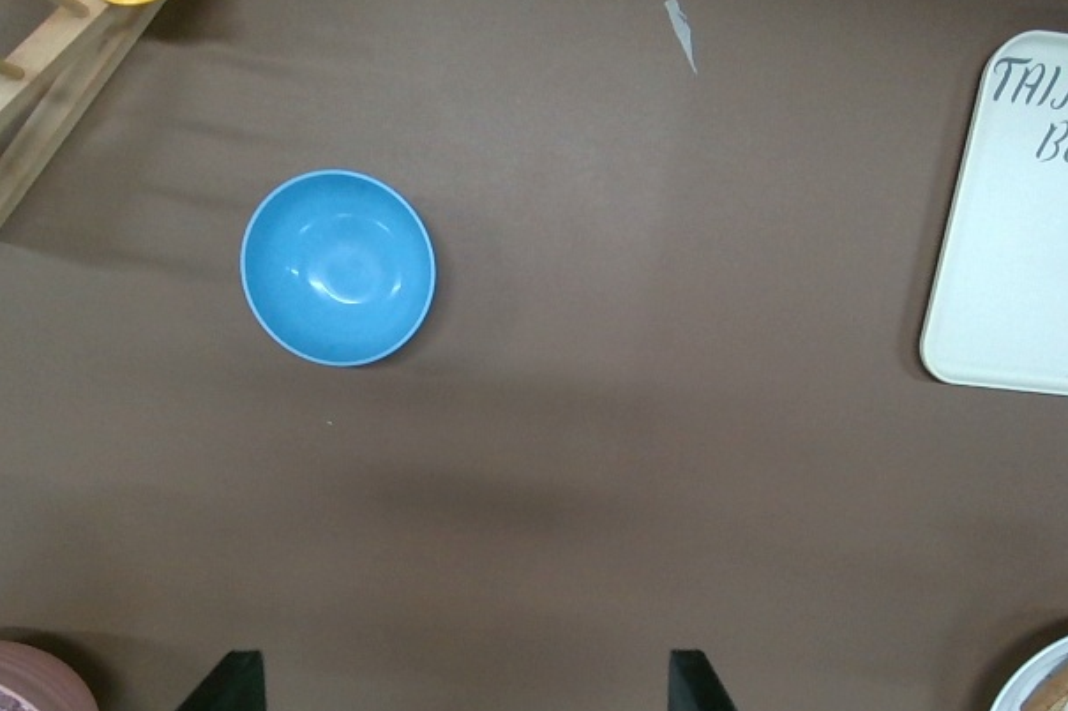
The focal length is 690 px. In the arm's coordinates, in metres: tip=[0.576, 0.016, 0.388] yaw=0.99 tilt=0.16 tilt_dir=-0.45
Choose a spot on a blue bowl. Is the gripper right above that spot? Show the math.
Blue bowl: pixel (336, 253)
Going straight down, the gripper lands at: (487, 363)
Gap right in the image ~ -0.109 m
Gap up in the image ~ 0.088 m
Image right, in the arm's axes = (cos(yaw), sin(yaw)) = (cos(0.99), sin(0.99)) = (0.549, 0.836)
Image up, in the arm's axes = (-sin(yaw), cos(yaw)) = (-0.836, 0.549)
Move = gap right * image right + gap up * image up = -0.109 * (0.549, 0.836) + 0.088 * (-0.836, 0.549) = (-0.133, -0.043) m
Goal = tip + move = (0.576, 0.016) + (-0.133, -0.043) = (0.443, -0.027) m
Distance to move = sqrt((-0.133)**2 + (-0.043)**2) = 0.140 m
Lined up (within 0.02 m)? 0.140 >= 0.02, so no
